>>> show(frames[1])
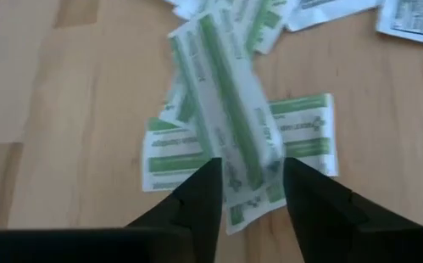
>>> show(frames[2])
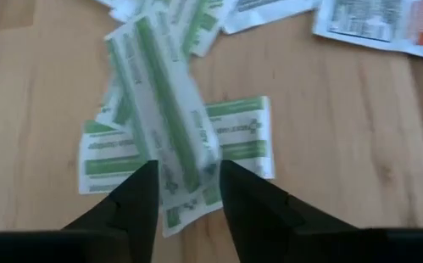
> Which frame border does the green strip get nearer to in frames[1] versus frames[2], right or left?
right
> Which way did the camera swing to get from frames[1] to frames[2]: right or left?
right
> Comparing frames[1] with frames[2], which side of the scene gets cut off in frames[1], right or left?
right
